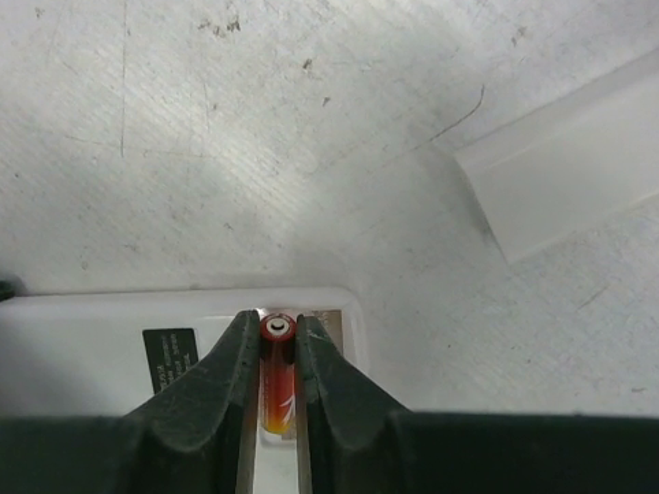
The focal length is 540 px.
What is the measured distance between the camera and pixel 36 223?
0.176 meters

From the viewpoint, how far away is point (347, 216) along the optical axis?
166 mm

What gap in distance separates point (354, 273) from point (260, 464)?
86mm

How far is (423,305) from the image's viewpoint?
0.569 feet

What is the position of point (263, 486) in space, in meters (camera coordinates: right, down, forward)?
(-0.025, 0.092, 0.203)

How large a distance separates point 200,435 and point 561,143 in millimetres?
108

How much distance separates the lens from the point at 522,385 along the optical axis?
7.05 inches

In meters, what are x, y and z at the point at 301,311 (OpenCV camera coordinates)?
(-0.009, 0.021, 0.176)

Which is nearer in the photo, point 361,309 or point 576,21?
point 576,21

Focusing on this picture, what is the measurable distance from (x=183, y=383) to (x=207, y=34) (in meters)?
0.105

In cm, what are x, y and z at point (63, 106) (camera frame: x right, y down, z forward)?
(-8.3, -4.4, 16.2)

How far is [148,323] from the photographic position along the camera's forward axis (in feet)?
0.568

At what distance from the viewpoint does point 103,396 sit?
183 millimetres

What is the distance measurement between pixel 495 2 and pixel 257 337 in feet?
0.348

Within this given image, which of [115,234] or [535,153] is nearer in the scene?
[535,153]

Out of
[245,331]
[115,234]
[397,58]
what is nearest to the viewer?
[245,331]

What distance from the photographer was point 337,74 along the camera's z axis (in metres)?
0.153

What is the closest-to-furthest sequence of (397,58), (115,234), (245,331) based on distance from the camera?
(245,331) < (397,58) < (115,234)

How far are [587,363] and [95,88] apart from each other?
0.576 feet

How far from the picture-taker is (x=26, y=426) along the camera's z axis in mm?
32

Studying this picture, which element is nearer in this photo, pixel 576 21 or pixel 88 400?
pixel 576 21

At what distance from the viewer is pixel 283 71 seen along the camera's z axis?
154 millimetres

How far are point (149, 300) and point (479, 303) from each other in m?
0.107
